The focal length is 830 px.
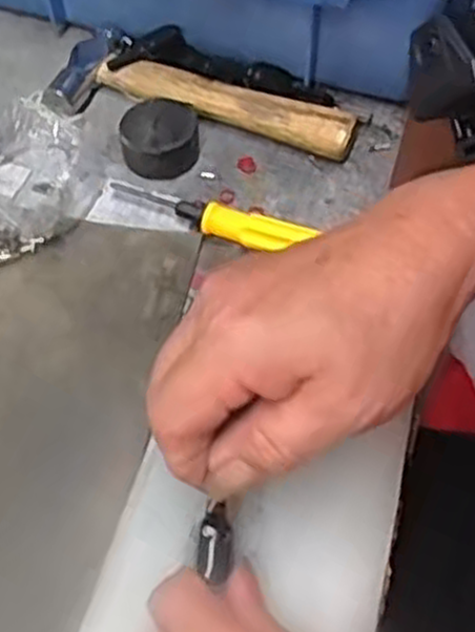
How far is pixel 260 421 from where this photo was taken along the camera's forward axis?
0.253m

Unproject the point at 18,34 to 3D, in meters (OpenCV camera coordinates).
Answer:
(-0.128, -0.165, 0.460)

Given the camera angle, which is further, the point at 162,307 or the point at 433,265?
the point at 162,307

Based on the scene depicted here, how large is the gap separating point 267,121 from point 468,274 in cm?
17.9

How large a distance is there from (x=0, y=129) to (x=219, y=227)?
12.5 cm

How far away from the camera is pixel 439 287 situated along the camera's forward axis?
24.8cm

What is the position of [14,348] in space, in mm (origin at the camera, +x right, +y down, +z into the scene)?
(-95, 13, 350)

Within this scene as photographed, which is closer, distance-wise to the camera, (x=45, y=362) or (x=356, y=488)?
(x=356, y=488)

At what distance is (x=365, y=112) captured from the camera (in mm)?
427

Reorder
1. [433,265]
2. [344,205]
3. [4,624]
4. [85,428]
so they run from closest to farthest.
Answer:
[433,265], [4,624], [85,428], [344,205]

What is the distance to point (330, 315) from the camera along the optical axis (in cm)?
23.9

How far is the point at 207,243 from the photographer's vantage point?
0.380 metres

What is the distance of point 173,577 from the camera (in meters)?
0.273

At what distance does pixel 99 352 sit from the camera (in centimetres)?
35.2

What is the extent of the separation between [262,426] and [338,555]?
6.7 centimetres

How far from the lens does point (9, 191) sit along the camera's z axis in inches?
15.73

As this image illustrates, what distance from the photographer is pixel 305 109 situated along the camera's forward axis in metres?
0.402

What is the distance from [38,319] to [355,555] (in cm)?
16.3

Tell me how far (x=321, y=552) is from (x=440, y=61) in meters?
0.168

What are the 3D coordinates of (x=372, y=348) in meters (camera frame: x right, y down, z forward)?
(0.038, 0.008, 0.241)

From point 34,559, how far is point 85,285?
4.66 inches

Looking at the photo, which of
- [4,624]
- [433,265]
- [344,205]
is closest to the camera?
[433,265]
